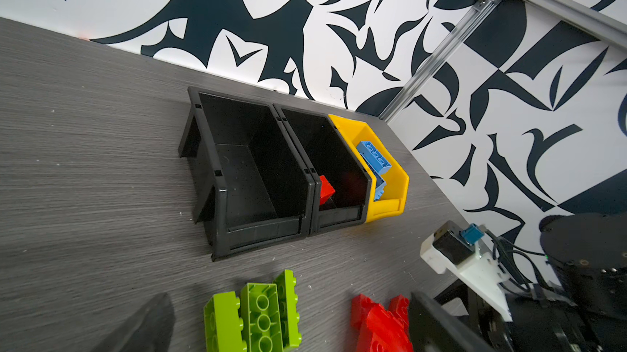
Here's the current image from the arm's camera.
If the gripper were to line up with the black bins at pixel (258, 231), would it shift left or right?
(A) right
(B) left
B
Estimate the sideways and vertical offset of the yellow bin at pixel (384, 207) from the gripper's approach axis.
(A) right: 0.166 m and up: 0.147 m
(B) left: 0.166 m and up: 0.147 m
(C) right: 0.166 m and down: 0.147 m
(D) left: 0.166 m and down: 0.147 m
C
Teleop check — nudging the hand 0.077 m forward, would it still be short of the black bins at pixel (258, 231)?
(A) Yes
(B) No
A
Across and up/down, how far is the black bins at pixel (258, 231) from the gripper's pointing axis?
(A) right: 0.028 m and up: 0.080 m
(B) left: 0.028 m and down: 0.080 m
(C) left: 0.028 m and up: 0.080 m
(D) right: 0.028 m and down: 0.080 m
B
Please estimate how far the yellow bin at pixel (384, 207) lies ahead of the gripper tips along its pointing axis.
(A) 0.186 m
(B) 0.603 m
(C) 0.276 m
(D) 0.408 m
C
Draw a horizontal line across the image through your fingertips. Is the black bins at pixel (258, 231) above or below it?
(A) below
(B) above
B
